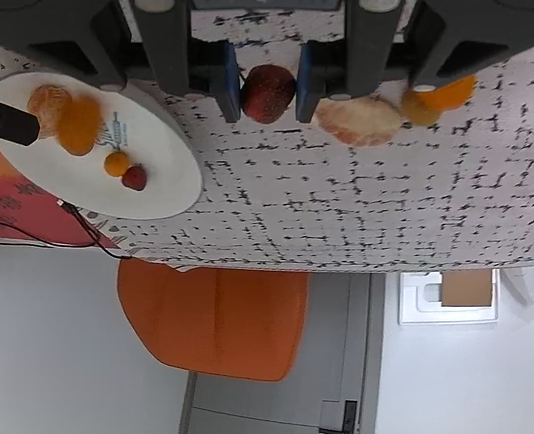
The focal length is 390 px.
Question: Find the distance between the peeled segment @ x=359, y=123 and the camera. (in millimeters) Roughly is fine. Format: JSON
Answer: {"answer_mm": 248}

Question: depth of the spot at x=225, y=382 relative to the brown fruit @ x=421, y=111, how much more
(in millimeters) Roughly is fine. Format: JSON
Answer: {"answer_mm": 1451}

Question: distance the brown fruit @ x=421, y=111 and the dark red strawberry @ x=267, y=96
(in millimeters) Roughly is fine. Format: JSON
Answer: {"answer_mm": 134}

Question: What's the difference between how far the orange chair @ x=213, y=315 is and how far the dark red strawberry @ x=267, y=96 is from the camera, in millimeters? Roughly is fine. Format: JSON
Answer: {"answer_mm": 724}

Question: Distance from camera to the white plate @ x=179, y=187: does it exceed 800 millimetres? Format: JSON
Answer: {"answer": false}

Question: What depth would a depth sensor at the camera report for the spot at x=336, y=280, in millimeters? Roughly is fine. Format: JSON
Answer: {"answer_mm": 1756}

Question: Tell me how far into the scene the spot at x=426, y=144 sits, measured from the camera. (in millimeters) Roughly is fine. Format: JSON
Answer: {"answer_mm": 268}

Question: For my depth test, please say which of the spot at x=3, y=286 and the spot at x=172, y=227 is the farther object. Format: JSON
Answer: {"answer": "spot at x=3, y=286"}

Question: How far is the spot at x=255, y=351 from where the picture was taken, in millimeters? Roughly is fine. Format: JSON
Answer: {"answer_mm": 777}

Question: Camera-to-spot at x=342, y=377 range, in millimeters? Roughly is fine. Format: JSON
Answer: {"answer_mm": 1543}

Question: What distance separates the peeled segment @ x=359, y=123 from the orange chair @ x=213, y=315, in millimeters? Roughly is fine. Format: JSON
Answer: {"answer_mm": 697}

